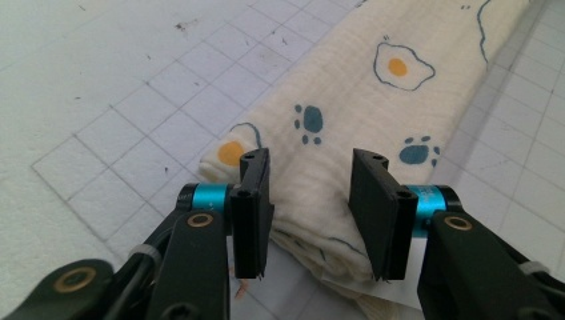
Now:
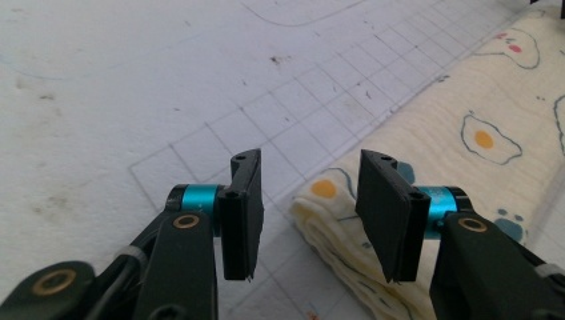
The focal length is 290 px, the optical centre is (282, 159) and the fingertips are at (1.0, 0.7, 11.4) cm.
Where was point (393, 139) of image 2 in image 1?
[305, 80]
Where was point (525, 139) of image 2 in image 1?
[441, 56]
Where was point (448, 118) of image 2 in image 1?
[362, 47]
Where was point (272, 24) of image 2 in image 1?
out of view
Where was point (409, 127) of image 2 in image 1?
[321, 63]
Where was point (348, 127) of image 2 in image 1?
[263, 78]
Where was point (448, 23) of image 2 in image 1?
out of view
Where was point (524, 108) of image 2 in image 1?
[445, 22]
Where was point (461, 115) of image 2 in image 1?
[375, 43]
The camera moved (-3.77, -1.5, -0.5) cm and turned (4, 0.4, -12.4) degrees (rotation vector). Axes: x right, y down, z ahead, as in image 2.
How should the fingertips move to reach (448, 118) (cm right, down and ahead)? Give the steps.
Same point in image 1: (362, 47)
Lens distortion: small
Corrected for the turn = (362, 47) rotated by (-4, -0.4, 12.4) degrees = (378, 89)
Disparity in x = 378 - 448 = -70 px
Pixels from centre = 378 - 282 = 96 px
Depth = (focal length * move right - pixels from centre * move ahead) / disparity = (290 * (-3.77) - 96 * (-0.5)) / (-70) = (-1093.3 - (-48)) / (-70) = -1045.3 / (-70) = 14.9 cm
Right of the camera = (x - centre x) * depth / focal length = (448 - 282) * 14.9 / 290 = 8.5 cm
Down from the camera = (y - centre y) * depth / focal length = (118 - 159) * 14.9 / 290 = -2.1 cm
From the fingertips = (right, down, depth) - fingertips = (8.5, -2.1, 14.9) - (1.0, 0.7, 11.4) = (7.5, -2.8, 3.5) cm
Would closing now pinch that exact spot? no
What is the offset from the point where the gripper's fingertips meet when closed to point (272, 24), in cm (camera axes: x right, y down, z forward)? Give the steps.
Same point in image 1: out of view, so can't triangulate
Depth ~ 18.8 cm
Right of the camera = (x - centre x) * depth / focal length = (272 - 282) * 18.8 / 290 = -0.6 cm
Down from the camera = (y - centre y) * depth / focal length = (24 - 159) * 18.8 / 290 = -8.8 cm
From the fingertips = (right, down, depth) - fingertips = (-0.6, -8.8, 18.8) - (1.0, 0.7, 11.4) = (-1.6, -9.5, 7.4) cm
Would closing now pinch that exact spot? no
